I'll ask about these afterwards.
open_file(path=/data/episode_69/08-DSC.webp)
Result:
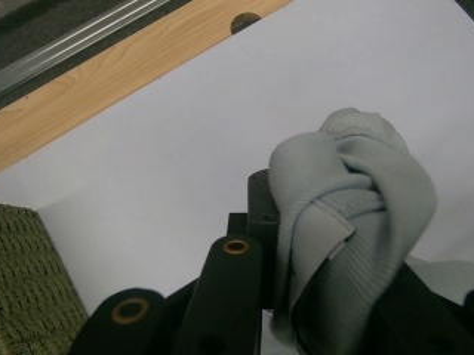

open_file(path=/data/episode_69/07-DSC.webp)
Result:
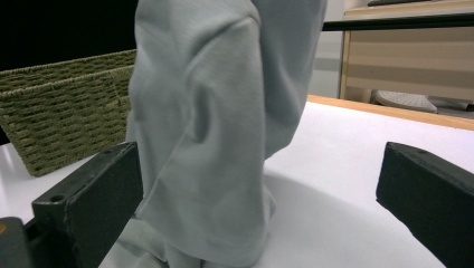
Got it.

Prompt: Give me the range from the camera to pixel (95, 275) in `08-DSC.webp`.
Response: Pixel (95, 275) in `08-DSC.webp` has a depth from the camera of 14.9 inches.

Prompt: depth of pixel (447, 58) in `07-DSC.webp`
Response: Looking through the camera, pixel (447, 58) in `07-DSC.webp` is about 41.5 inches away.

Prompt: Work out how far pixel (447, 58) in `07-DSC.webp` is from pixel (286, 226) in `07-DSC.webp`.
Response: From pixel (447, 58) in `07-DSC.webp` to pixel (286, 226) in `07-DSC.webp` it is 50.4 inches.

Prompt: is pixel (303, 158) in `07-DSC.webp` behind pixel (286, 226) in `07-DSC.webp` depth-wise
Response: Yes

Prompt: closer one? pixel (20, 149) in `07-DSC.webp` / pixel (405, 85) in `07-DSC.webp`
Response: Between pixel (20, 149) in `07-DSC.webp` and pixel (405, 85) in `07-DSC.webp`, the one more in the foreground is pixel (20, 149) in `07-DSC.webp`.

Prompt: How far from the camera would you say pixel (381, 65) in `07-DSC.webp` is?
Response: The picture puts pixel (381, 65) in `07-DSC.webp` at a depth of 48.8 inches.

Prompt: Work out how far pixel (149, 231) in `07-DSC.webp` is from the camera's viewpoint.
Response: The camera is separated from pixel (149, 231) in `07-DSC.webp` by 8.1 inches.

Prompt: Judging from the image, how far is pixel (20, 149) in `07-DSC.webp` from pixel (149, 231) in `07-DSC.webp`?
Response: The distance from pixel (20, 149) in `07-DSC.webp` to pixel (149, 231) in `07-DSC.webp` is 10.0 inches.

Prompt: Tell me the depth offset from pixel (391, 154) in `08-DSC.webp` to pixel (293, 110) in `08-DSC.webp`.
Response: The difference in camera distance, pixel (293, 110) in `08-DSC.webp` minus pixel (391, 154) in `08-DSC.webp`, is 12.7 inches.

